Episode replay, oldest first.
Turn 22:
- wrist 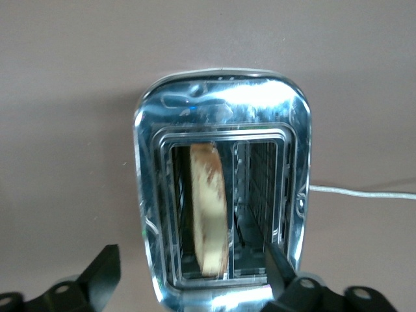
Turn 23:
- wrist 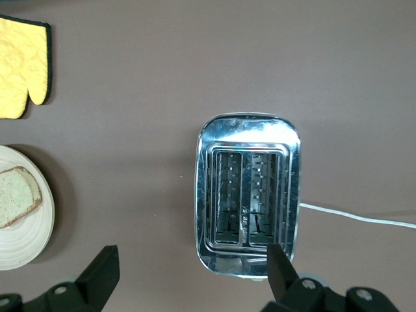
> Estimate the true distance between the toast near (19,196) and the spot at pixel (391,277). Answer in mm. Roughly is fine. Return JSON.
{"value_mm": 851}
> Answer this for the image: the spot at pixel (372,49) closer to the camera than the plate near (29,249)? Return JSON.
{"value": true}
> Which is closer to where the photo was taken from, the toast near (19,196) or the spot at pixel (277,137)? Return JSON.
{"value": "spot at pixel (277,137)"}
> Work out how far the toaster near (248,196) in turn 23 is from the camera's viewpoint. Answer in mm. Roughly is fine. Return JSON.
{"value_mm": 369}
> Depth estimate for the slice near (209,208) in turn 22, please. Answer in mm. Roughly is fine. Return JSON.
{"value_mm": 193}
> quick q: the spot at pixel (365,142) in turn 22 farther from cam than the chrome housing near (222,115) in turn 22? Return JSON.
{"value": true}
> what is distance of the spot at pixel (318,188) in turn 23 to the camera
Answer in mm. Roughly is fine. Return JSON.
{"value_mm": 523}
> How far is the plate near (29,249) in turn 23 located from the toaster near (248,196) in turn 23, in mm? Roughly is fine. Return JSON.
{"value_mm": 566}
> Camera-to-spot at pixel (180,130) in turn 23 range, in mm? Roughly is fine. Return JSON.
{"value_mm": 548}
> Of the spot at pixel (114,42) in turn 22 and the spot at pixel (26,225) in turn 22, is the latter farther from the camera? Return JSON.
{"value": true}
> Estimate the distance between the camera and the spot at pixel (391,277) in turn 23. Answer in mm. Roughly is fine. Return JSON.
{"value_mm": 520}
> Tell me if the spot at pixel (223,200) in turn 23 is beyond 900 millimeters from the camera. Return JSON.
{"value": false}
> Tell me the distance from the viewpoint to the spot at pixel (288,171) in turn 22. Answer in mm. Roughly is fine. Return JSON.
{"value_mm": 219}
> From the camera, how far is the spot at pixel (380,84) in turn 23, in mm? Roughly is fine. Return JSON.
{"value_mm": 490}
